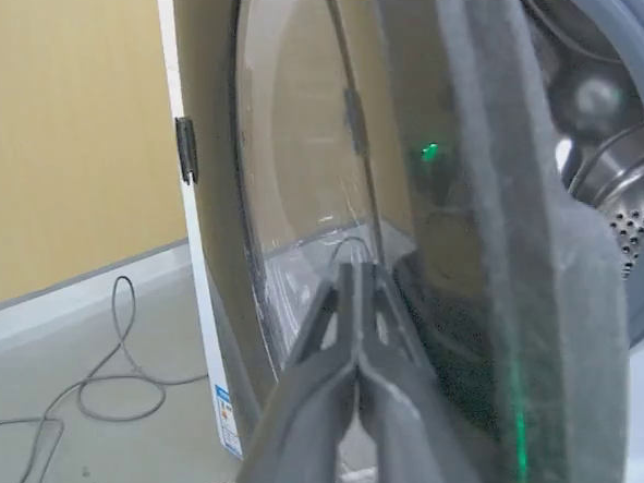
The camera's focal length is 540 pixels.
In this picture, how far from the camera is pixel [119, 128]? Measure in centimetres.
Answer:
110.7cm or so.
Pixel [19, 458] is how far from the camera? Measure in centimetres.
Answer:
Its depth is about 79.1cm.
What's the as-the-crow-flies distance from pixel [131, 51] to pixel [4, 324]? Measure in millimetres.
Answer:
My estimate is 589mm.
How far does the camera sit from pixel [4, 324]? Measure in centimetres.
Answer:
That's 106.1cm.
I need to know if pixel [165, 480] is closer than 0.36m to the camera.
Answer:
Nope
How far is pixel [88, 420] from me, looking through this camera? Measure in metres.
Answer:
Depth: 0.860m.
